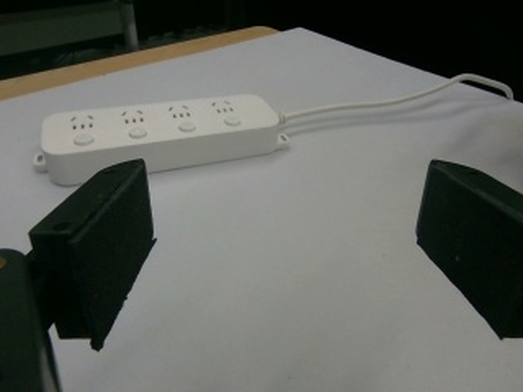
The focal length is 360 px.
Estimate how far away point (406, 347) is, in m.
0.21
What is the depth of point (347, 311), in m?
0.22
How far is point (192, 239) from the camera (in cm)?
25.7
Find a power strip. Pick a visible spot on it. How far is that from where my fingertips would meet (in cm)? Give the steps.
Where the fingertips would meet: at (291, 202), depth ≈ 11.2 cm
Power strip: at (159, 134), depth ≈ 30.2 cm
Forward = object depth − fingertip depth = 30.2 − 11.2 = 19.0 cm
Right of the fingertips ≈ -9.6 cm
Down from the fingertips ≈ -5.4 cm
Total distance = √(forward² + right² + down²) = √(19.0² + (-9.6)² + (-5.4)²) = 22.0 cm
